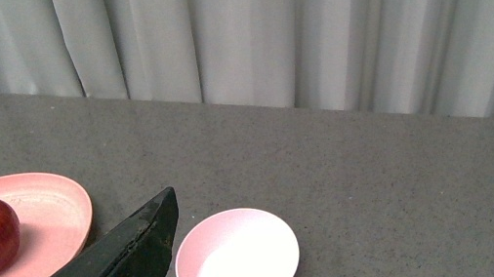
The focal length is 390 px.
### In the wrist cam, what up/down offset separates the end effector's pointing axis from the apple? Report lengths in centimeters.
down 22.6

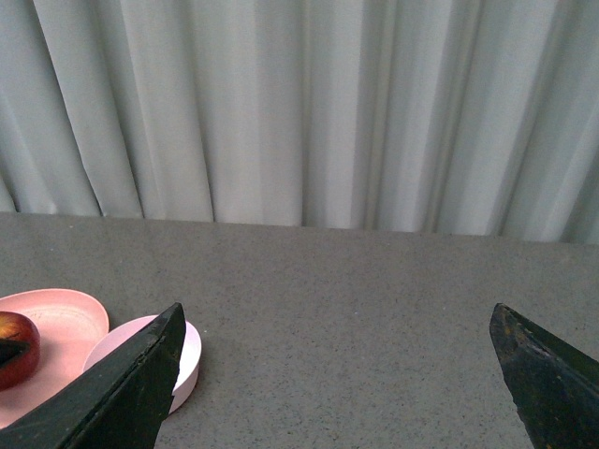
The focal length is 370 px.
### In the wrist cam, what up/down offset separates the end effector's pointing axis from the apple? Report lengths in centimeters.
down 23.0

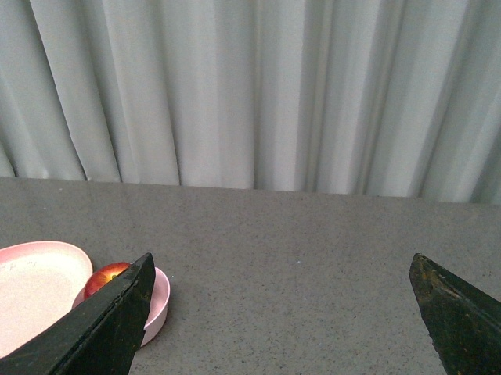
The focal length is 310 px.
### In the wrist cam, what up/down offset separates the end effector's pointing axis from the apple? Report lengths in centimeters.
down 22.1

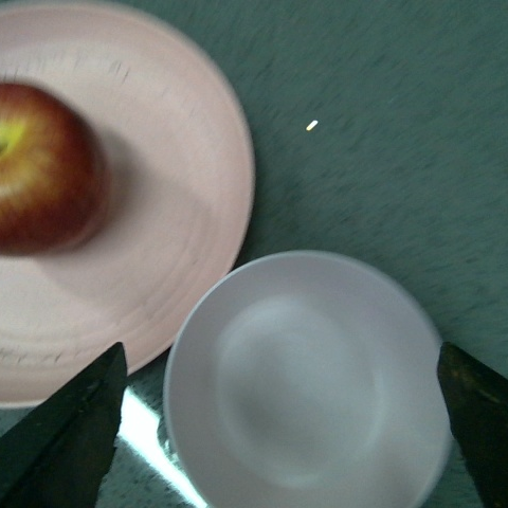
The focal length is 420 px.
### In the wrist cam, what up/down offset separates the end effector's pointing axis from the apple? Report lengths in centimeters.
up 1.5

